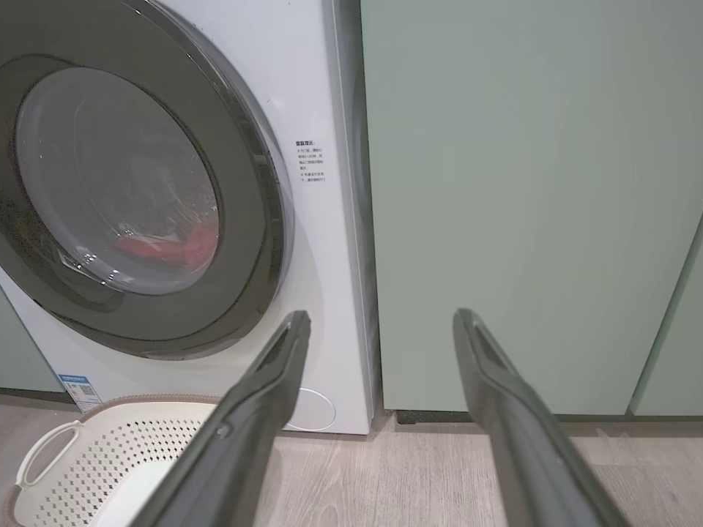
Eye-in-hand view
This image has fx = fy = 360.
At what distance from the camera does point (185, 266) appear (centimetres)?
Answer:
63.2 centimetres
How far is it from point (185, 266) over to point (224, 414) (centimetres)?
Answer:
61.2 centimetres
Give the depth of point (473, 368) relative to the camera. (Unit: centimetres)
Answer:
8.4 centimetres
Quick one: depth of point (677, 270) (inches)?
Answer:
17.8 inches
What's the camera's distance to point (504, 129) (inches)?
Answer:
16.5 inches
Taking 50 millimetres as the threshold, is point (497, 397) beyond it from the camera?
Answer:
yes
